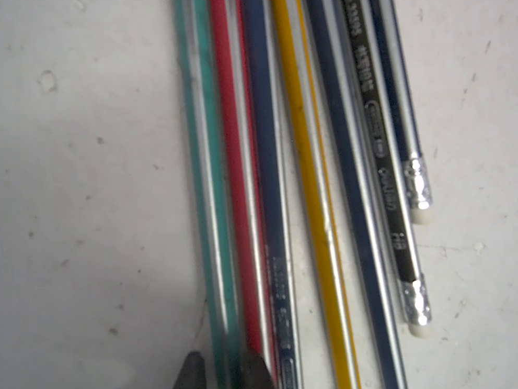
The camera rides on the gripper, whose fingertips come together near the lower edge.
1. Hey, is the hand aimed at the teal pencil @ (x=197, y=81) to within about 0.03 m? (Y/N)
N
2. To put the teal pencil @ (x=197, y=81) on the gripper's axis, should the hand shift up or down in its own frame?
up
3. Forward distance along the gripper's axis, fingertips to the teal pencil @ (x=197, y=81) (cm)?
2.4 cm
